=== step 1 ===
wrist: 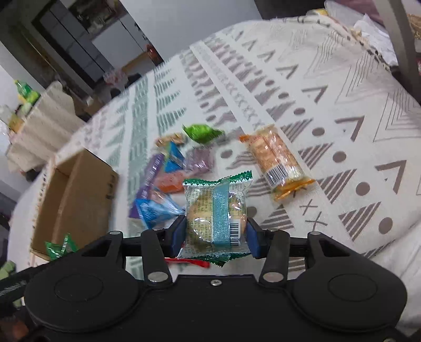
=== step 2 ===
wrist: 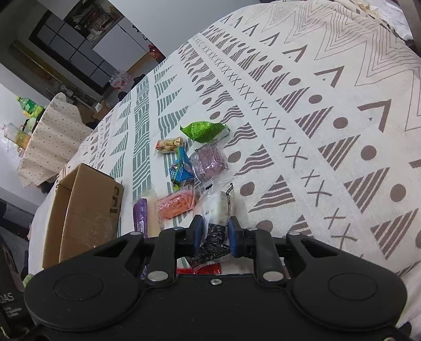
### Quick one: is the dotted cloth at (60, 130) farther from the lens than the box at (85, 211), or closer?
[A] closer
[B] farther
B

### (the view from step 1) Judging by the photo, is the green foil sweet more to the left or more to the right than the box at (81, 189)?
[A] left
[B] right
B

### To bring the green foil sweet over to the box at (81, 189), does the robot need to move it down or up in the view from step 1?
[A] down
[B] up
A

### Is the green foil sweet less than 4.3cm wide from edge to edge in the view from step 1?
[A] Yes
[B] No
A

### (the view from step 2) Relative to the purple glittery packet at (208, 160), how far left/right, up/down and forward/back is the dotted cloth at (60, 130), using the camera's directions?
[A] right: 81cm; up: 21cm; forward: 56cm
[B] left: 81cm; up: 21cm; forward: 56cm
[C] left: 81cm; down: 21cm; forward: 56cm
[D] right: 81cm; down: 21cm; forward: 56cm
B

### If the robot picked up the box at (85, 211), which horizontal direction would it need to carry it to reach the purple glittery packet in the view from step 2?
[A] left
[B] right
B

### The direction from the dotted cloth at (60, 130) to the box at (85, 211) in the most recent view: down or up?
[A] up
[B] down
B

